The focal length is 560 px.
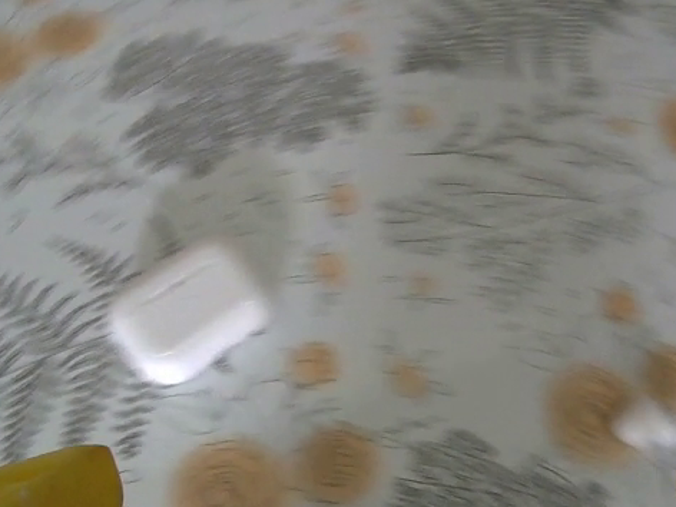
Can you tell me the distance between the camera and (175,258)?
22.4 cm

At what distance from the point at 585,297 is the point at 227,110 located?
0.19 meters

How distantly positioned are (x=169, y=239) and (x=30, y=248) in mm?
57

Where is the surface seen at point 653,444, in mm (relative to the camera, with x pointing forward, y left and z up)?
(215, -129, -78)

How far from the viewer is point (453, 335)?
23.3 cm

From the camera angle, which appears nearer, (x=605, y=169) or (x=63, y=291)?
(x=63, y=291)

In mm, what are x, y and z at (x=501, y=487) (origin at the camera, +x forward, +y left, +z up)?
(207, -63, -90)

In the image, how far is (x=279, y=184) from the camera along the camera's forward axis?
0.863 ft

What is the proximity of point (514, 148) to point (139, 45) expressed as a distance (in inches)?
7.84

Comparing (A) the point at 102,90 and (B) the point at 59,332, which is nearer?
(B) the point at 59,332

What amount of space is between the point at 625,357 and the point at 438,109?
5.90 inches

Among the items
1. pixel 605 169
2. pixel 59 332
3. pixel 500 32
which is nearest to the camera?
pixel 59 332

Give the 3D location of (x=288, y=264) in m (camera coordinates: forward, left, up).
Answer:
(0.246, 0.021, -0.005)

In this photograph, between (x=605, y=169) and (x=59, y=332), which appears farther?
(x=605, y=169)

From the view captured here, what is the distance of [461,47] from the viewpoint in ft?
1.00

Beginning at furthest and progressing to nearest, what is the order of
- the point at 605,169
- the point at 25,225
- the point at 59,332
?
1. the point at 605,169
2. the point at 25,225
3. the point at 59,332

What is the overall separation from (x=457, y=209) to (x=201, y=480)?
158 millimetres

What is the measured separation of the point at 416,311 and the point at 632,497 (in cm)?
11.3

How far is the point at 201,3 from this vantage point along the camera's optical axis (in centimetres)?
31.1

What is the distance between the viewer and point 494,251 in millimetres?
251

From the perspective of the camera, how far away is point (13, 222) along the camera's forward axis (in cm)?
25.1

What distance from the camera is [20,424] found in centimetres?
21.5

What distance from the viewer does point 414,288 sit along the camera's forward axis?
0.24m
